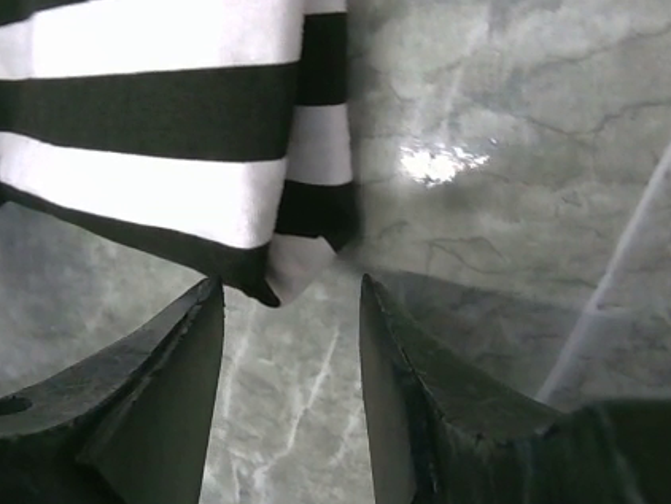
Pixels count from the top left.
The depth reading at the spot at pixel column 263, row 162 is 132 millimetres.
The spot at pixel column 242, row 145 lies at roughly 131 millimetres from the camera.
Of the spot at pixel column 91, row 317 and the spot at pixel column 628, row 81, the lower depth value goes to the spot at pixel column 628, row 81.
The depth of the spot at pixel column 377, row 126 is 140 millimetres.
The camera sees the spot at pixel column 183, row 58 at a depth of 134 millimetres.
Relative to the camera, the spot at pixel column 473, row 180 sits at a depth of 130 millimetres.
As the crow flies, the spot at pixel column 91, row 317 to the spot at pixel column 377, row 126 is 179 millimetres.
